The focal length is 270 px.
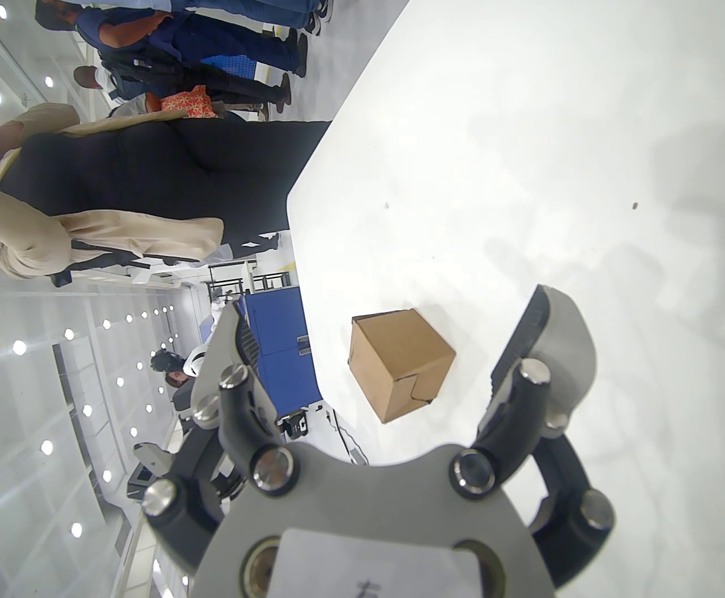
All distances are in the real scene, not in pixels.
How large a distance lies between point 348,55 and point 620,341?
2.02 metres

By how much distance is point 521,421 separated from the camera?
0.212 feet

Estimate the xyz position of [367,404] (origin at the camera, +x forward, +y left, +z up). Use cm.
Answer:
(48.9, 1.5, -22.0)

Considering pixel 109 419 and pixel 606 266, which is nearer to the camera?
pixel 606 266

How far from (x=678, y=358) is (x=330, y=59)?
7.523 ft

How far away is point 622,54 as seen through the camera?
0.451 feet

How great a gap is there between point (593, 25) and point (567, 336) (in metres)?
0.19

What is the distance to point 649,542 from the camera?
0.506 ft

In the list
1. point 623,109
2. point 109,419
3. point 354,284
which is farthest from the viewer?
point 109,419

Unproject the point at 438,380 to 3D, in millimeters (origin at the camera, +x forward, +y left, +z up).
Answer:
(293, -67, -104)

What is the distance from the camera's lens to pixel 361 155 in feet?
1.24

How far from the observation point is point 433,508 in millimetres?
52

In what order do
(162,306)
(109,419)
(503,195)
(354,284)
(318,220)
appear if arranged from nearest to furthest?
(503,195), (354,284), (318,220), (109,419), (162,306)

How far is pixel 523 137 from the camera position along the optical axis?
193 millimetres

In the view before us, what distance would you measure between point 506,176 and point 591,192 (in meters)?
0.06

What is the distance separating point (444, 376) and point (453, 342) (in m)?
0.04

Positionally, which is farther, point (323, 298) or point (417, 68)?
point (323, 298)

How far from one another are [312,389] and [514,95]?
1418 millimetres

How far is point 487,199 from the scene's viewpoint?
0.23 m

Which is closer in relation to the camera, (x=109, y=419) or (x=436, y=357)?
(x=436, y=357)

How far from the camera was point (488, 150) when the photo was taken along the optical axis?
217 mm

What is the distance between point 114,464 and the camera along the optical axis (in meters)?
3.94

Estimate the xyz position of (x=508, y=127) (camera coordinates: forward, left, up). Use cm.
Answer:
(20.0, -9.7, 11.5)
